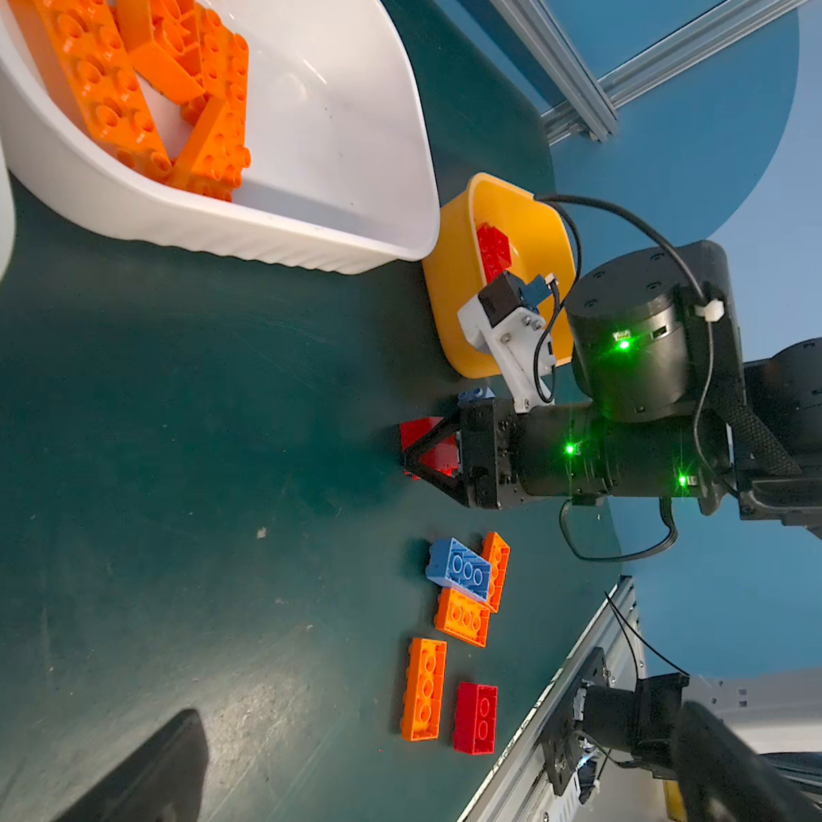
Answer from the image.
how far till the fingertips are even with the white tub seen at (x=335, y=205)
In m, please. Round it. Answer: 0.30
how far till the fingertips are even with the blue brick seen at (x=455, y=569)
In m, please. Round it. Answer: 0.23
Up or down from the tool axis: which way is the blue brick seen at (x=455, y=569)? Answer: down
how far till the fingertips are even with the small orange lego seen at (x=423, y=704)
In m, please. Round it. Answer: 0.16
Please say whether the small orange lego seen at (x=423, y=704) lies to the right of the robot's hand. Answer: Nope.
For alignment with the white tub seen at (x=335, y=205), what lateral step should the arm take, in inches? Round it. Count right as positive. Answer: -3
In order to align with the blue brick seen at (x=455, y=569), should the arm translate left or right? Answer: right
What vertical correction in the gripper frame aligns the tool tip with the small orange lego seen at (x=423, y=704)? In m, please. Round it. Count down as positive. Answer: 0.22
